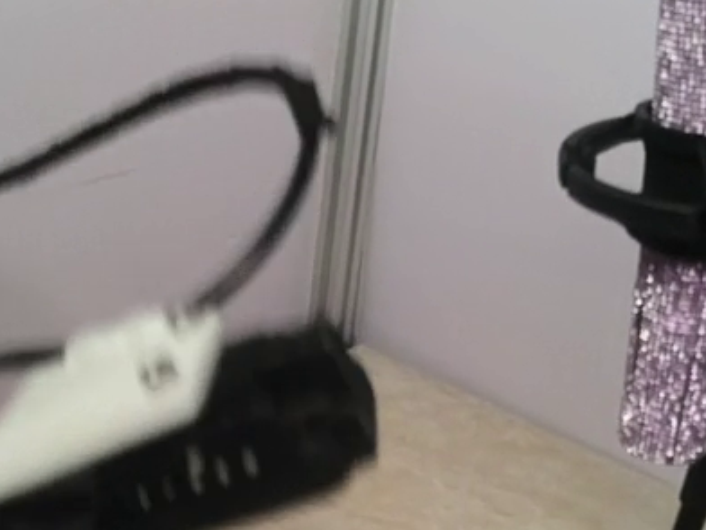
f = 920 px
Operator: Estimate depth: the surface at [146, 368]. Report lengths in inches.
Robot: 6
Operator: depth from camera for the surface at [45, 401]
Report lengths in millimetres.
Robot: 163
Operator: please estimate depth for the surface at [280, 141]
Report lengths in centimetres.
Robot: 73
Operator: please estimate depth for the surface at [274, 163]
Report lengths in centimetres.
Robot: 74
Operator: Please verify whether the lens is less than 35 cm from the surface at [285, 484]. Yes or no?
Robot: Yes.
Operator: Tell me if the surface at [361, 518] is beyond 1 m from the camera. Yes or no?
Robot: No.
